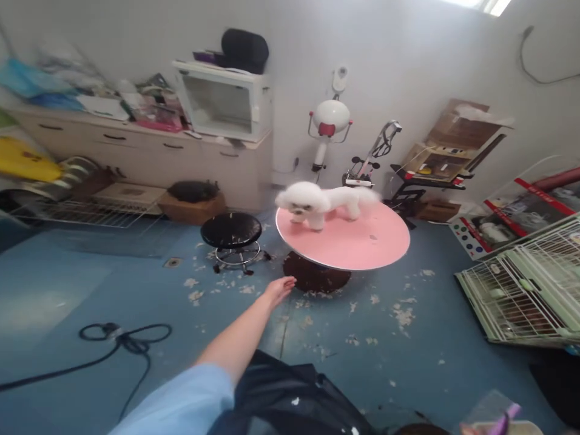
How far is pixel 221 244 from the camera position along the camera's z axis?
1190mm

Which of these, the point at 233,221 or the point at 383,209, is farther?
the point at 233,221

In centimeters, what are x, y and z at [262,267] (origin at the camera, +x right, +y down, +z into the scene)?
(-21.5, 53.0, 159.7)

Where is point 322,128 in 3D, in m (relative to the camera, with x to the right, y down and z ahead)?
(0.211, -0.762, 1.234)

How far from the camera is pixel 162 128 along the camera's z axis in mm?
1541

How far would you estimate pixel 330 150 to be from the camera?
175.4cm

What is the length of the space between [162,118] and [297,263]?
5.589ft

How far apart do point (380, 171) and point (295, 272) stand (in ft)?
5.186

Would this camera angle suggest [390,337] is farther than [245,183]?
No

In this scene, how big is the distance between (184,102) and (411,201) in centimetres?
226.4

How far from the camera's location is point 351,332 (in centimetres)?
121.9

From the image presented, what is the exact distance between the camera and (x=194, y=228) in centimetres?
186.1

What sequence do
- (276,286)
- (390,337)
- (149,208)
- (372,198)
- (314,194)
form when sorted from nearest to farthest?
(276,286) < (314,194) < (372,198) < (390,337) < (149,208)

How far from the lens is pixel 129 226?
1.701 meters

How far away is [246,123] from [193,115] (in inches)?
16.14

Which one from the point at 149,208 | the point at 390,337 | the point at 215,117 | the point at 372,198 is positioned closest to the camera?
the point at 372,198

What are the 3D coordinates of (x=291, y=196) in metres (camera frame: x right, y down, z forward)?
(0.008, -0.103, 0.709)

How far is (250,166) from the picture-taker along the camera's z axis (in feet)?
5.130

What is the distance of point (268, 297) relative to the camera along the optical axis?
53.1 cm

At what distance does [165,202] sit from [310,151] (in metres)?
1.425

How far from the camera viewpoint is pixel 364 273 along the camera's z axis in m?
1.546

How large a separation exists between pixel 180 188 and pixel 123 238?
655mm
